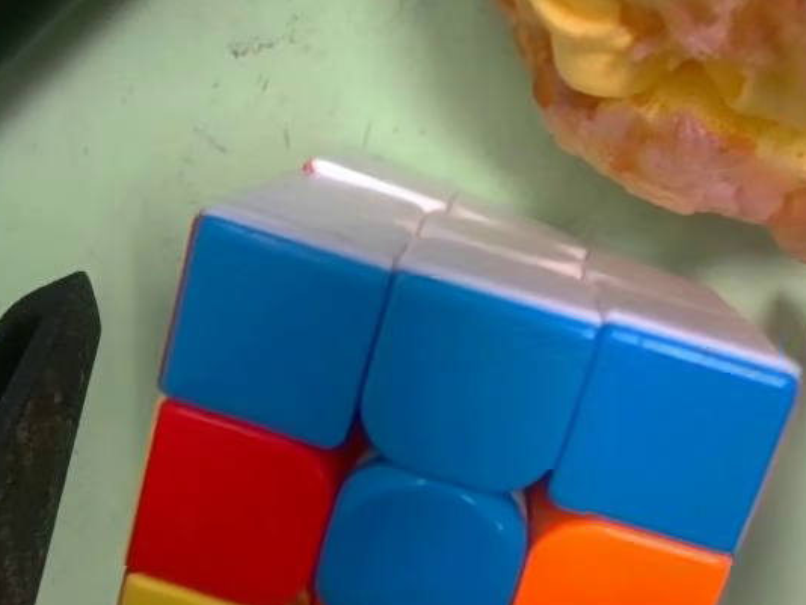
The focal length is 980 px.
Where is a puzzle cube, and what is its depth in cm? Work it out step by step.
Position in the image: (476, 409)
Edge pixels: (156, 415), (724, 585)
Size in pixels = sqrt((724 - 156)^2 + (585 - 415)^2) = 593 px
True size ≈ 5.4 cm
Distance from the camera = focal length * true size / size in pixels = 980 * 5.4 / 593 = 8.9 cm
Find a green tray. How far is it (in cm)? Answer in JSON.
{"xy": [295, 36], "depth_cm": 13.5}
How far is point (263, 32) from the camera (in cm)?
13.5
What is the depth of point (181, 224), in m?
0.143
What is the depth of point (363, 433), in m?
0.093
